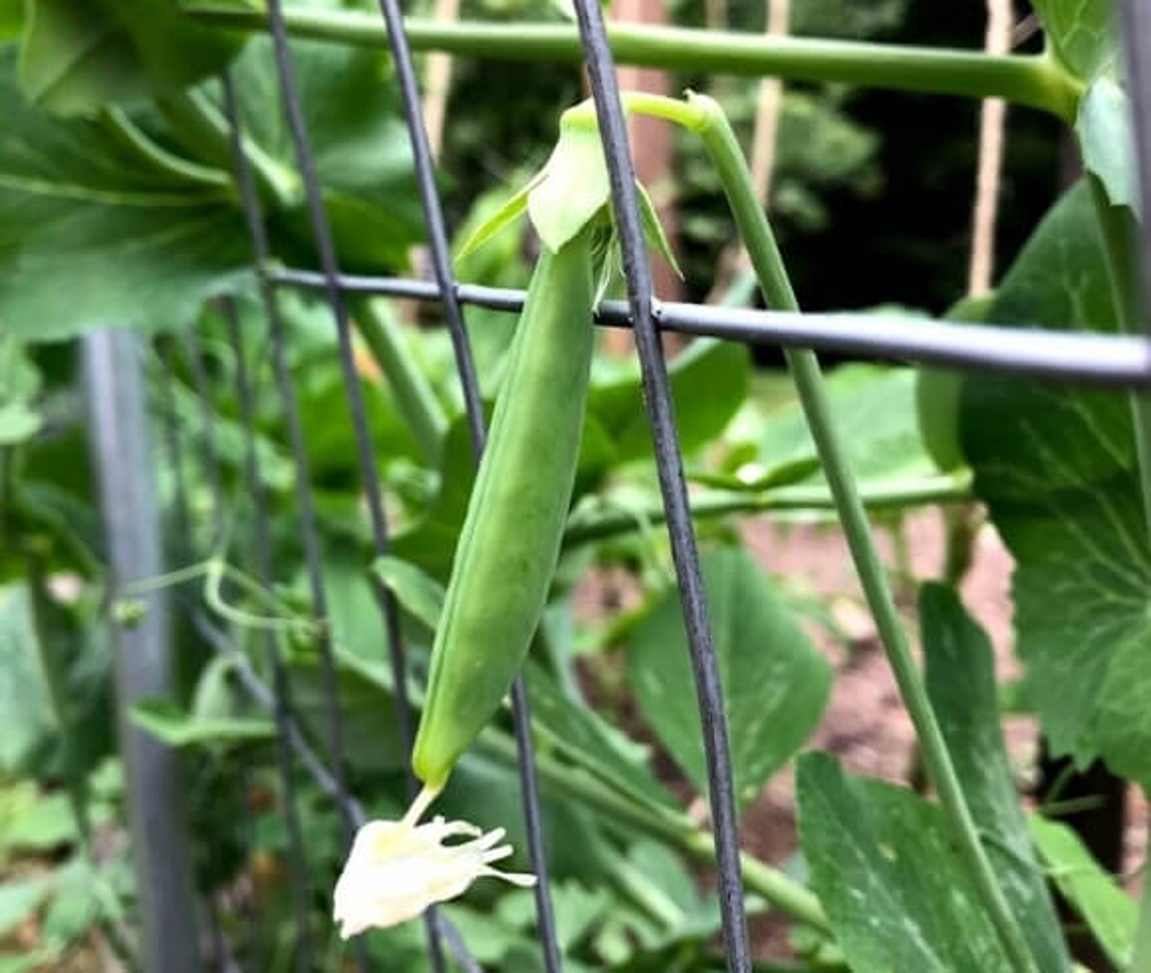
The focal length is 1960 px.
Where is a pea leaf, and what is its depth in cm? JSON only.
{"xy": [747, 674], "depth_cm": 36.4}
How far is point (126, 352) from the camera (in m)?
0.481
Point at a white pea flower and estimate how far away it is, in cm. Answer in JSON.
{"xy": [413, 868], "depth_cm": 22.1}
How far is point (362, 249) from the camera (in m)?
0.395
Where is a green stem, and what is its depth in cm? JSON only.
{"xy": [767, 505], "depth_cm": 37.1}
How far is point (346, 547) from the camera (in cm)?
48.1
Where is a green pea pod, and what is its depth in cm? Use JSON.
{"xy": [512, 511], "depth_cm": 23.0}
